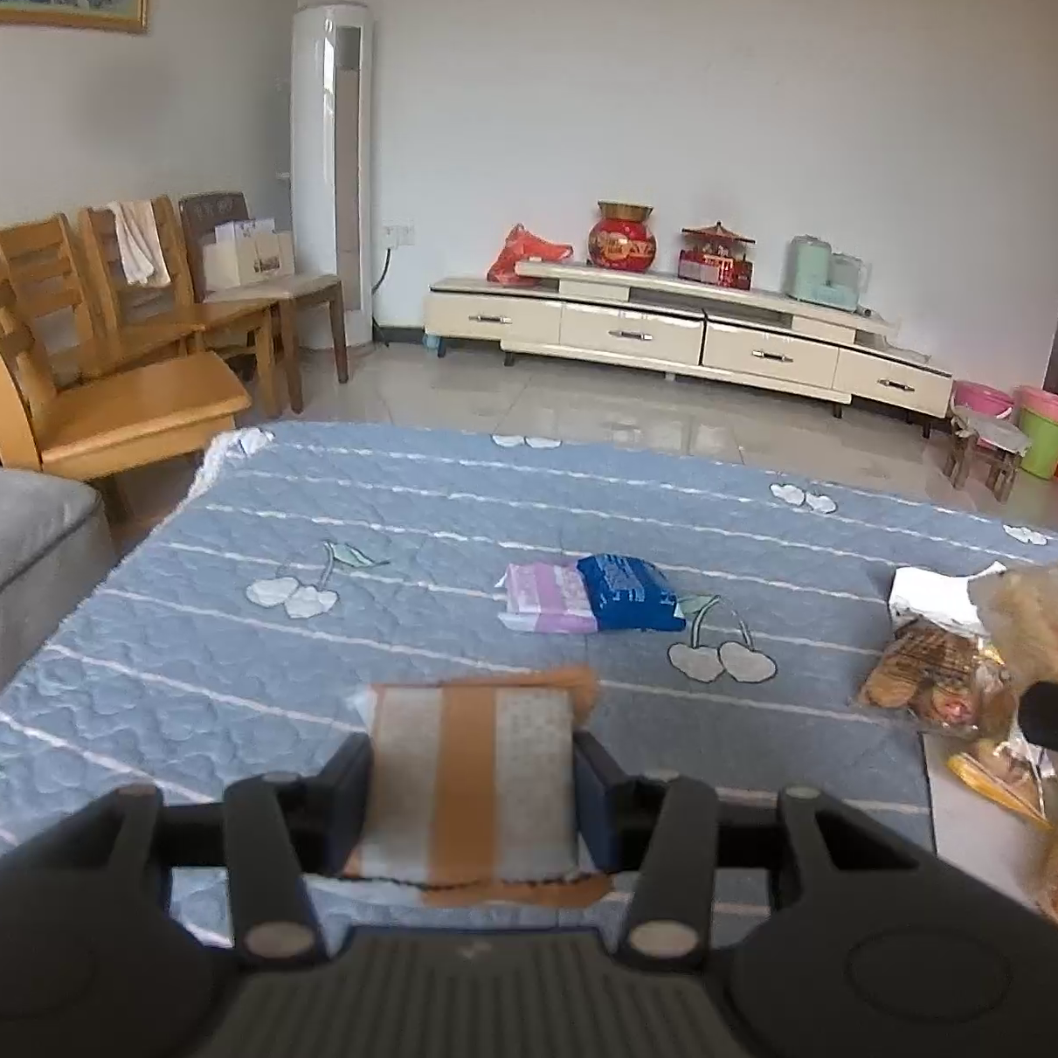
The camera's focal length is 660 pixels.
Quick check: is the purple packet near (548, 600) narrow enough for fingers that open to 2 centimetres? Answer: nope
Express, in the camera's frame, the shift needed to bring the blue packet near (631, 591) to the location of the purple packet near (548, 600): left/right, up/down, forward/back. Answer: left by 4.7 centimetres, down by 0.5 centimetres, forward by 0.5 centimetres
